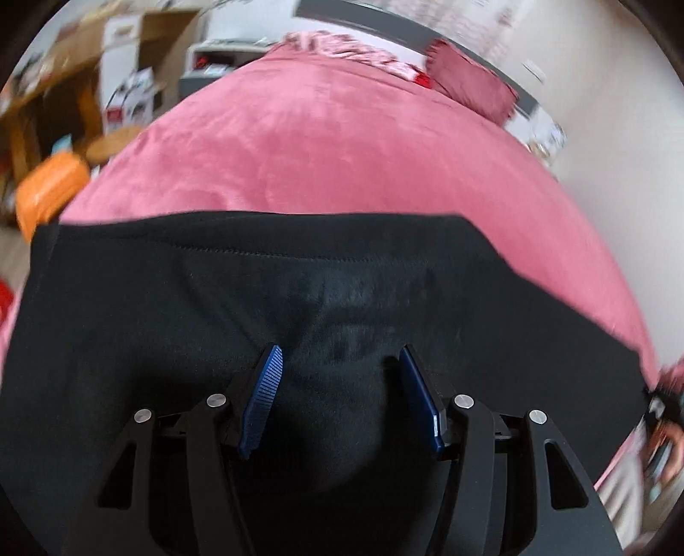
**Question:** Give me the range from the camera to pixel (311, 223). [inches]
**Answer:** Around 6.2 inches.

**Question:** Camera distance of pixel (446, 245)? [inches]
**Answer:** Around 7.0 inches.

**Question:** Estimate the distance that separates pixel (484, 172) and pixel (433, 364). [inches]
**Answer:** Around 16.0 inches.

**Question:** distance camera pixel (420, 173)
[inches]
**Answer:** Around 11.2 inches.

